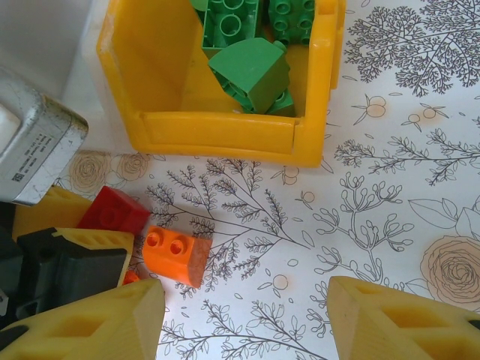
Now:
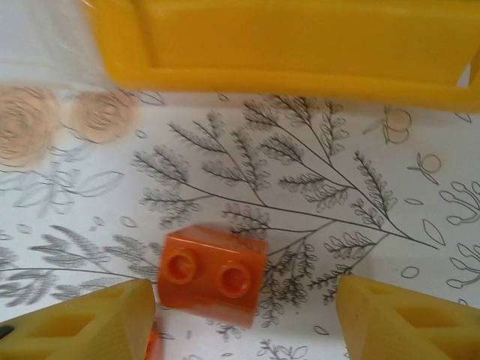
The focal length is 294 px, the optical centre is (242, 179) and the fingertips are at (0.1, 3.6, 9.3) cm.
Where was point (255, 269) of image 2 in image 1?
[189, 243]
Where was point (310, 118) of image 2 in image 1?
[242, 169]
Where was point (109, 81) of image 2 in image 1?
[133, 150]
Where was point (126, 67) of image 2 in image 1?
[140, 144]
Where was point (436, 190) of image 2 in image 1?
[311, 213]
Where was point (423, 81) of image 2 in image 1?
[273, 152]
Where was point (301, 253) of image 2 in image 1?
[230, 247]
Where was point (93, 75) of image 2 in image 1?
[126, 147]
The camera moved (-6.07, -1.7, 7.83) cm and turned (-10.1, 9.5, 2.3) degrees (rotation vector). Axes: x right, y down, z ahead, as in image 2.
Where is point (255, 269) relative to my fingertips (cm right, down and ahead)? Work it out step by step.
Match in image 1: (189, 243)
Lens distortion: small
With the camera's turn undone = (189, 243) rotated by (10.1, -9.5, -2.3) degrees = (140, 195)
Shift in x = 140 - 255 = -115 px
Pixels from centre = 140 - 242 = -102 px
Depth = (focal length * move right - pixels from centre * move ahead) / shift = (294 * (-6.07) - (-102) * 7.83) / (-115) = (-1784.58 - (-798.66)) / (-115) = -985.92 / (-115) = 8.6 cm
Right of the camera = (x - centre x) * depth / focal length = (255 - 242) * 8.6 / 294 = 0.4 cm
Down from the camera = (y - centre y) * depth / focal length = (269 - 179) * 8.6 / 294 = 2.6 cm
From the fingertips = (right, down, depth) - fingertips = (0.4, 2.6, 8.6) - (0.1, 3.6, 9.3) = (0.3, -1.0, -0.7) cm
Between the fingers? maybe
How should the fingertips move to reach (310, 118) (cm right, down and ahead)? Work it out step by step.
Match in image 1: (242, 169)
Lens distortion: small
With the camera's turn undone = (242, 169) rotated by (10.1, -9.5, -2.3) degrees = (191, 117)
Shift in x = 191 - 310 = -119 px
Pixels from centre = 191 - 242 = -51 px
Depth = (focal length * move right - pixels from centre * move ahead) / shift = (294 * (-6.07) - (-51) * 7.83) / (-119) = (-1784.58 - (-399.33)) / (-119) = -1385.25 / (-119) = 11.6 cm
Right of the camera = (x - centre x) * depth / focal length = (310 - 242) * 11.6 / 294 = 2.7 cm
Down from the camera = (y - centre y) * depth / focal length = (118 - 179) * 11.6 / 294 = -2.4 cm
From the fingertips = (right, down, depth) - fingertips = (2.7, -2.4, 11.6) - (0.1, 3.6, 9.3) = (2.6, -6.0, 2.3) cm
Between the fingers? no
